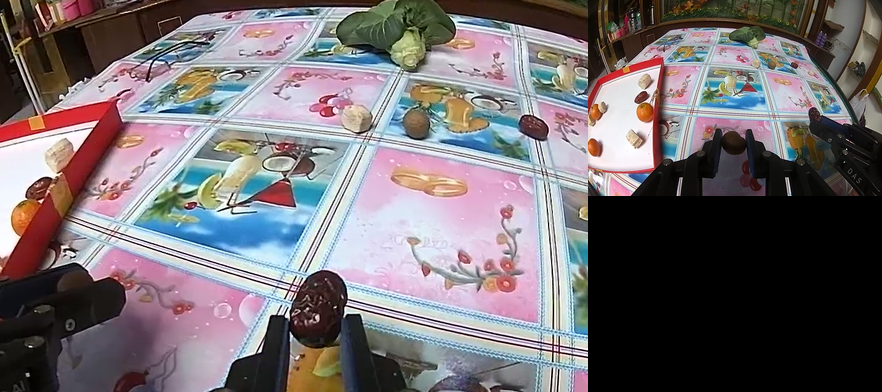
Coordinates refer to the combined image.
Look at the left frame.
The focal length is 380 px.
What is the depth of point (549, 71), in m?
0.374
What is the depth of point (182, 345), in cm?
18.0
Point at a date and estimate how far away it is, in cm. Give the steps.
Location: (319, 308)
Edge pixels: (292, 302), (343, 315)
Span in the image = √((343 − 292)² + (315 − 302)²) = 53 px
True span ≈ 1.7 cm
Depth = focal length × true span / span in the image = 380 × 1.7 / 53 = 12.2 cm
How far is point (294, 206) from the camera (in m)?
0.244
